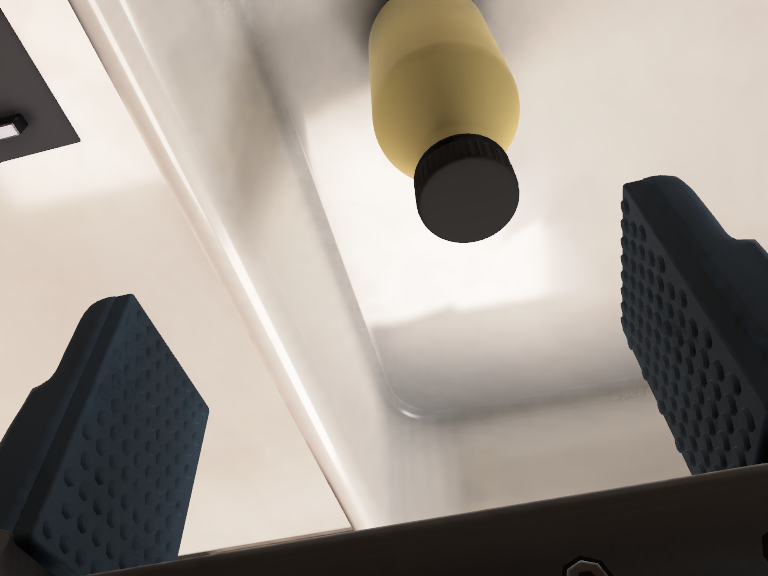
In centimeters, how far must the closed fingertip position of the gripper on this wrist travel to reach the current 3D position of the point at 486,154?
6.3

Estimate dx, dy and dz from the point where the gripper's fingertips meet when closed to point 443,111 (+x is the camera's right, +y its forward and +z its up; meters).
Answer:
(0.017, 0.062, 0.059)

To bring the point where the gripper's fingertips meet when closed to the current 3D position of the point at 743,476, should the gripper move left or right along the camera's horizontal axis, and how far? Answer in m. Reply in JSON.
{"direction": "right", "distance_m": 0.034}

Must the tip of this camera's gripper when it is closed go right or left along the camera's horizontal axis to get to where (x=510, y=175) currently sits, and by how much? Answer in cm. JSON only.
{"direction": "right", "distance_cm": 3.4}

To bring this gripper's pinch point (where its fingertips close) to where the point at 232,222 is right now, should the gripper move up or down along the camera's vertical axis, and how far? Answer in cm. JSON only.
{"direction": "up", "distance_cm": 2.6}

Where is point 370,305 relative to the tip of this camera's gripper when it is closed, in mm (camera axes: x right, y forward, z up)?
(-9, 245, -6)

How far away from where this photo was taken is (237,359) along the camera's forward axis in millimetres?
433

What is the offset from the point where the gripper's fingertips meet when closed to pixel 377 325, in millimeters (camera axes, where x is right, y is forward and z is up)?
(-5, 256, -18)

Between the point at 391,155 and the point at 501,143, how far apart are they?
0.04 meters

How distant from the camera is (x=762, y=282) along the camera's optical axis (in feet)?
0.28

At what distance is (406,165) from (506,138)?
3.4 cm

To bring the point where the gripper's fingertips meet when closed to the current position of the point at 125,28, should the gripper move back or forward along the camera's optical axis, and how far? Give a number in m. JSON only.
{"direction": "forward", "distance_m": 0.035}

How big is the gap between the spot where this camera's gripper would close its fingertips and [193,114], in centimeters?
9.9

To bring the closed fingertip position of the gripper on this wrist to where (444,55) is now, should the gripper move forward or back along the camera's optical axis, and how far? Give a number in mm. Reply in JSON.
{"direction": "forward", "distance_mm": 71}

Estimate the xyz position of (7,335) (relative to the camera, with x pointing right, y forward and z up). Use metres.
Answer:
(-0.245, 0.410, -0.031)

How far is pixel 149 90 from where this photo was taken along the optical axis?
0.581 feet

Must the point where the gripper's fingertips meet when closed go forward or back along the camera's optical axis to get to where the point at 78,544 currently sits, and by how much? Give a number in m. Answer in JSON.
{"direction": "back", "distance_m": 0.037}

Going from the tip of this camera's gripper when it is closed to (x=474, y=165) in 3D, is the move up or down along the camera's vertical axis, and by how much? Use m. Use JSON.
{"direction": "up", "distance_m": 0.038}

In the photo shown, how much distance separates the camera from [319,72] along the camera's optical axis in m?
0.28

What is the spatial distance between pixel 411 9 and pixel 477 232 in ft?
0.34
